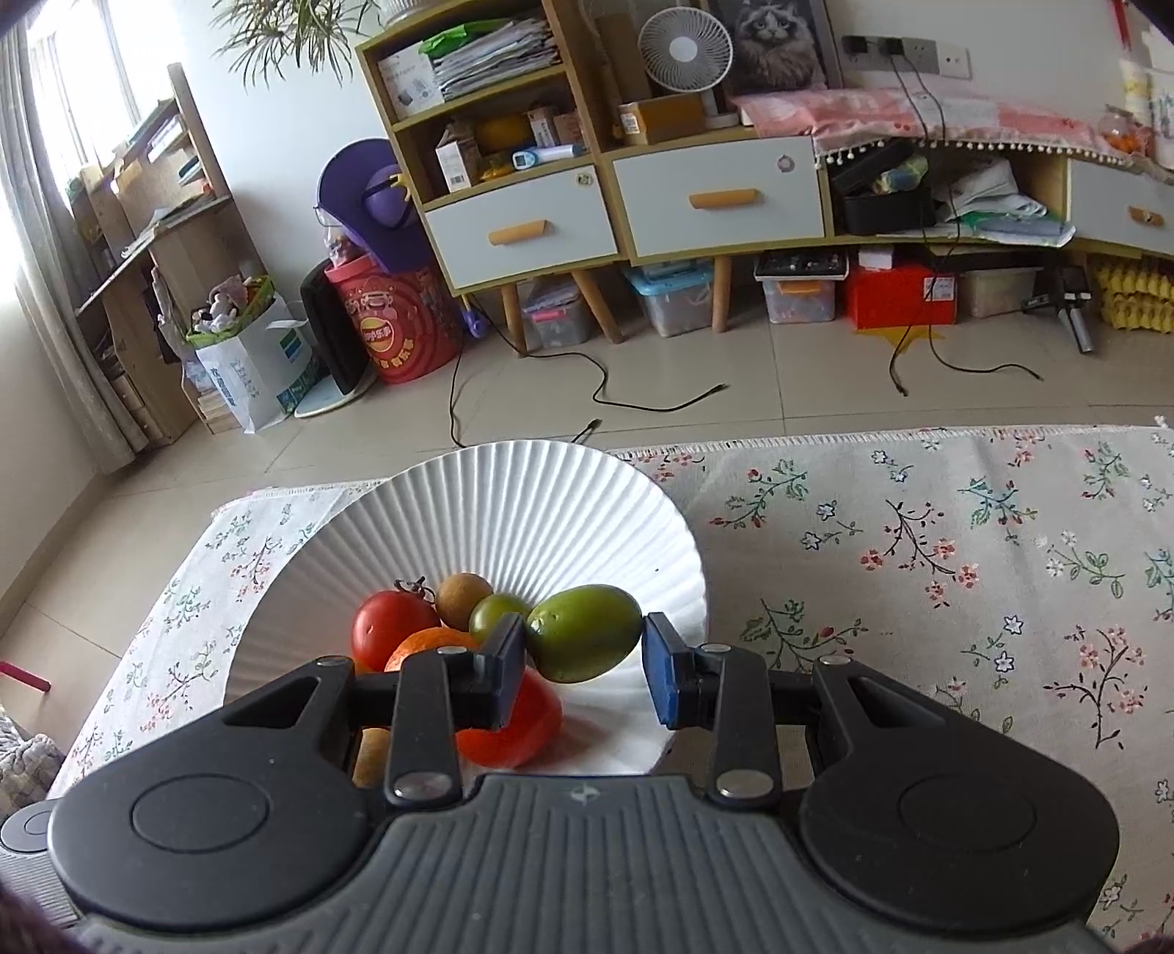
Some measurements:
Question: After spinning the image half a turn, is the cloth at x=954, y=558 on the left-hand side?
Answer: yes

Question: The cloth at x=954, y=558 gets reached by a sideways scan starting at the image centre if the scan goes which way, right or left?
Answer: right

